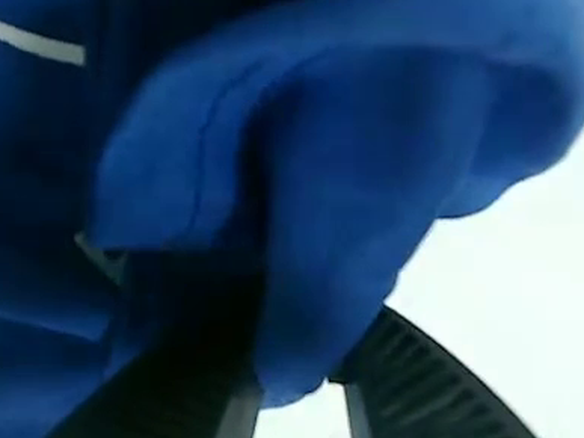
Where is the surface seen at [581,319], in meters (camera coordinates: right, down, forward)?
(0.058, 0.020, 0.134)

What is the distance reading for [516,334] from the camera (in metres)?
0.136

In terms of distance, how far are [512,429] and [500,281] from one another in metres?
0.046

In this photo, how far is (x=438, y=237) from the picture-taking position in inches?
5.08

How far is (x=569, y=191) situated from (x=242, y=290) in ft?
0.209

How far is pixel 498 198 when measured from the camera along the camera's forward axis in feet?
0.404

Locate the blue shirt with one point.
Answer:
[301, 139]

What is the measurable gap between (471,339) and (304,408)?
38 millimetres

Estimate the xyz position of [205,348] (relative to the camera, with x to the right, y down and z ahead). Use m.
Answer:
(-0.014, 0.021, 0.113)

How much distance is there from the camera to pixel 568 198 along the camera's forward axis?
12.5 centimetres

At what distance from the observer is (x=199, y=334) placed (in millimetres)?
116

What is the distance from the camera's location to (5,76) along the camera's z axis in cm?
11.5

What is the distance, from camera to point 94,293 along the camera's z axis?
131mm

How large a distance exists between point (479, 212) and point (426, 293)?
0.020 metres

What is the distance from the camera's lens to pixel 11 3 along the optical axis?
0.361 ft
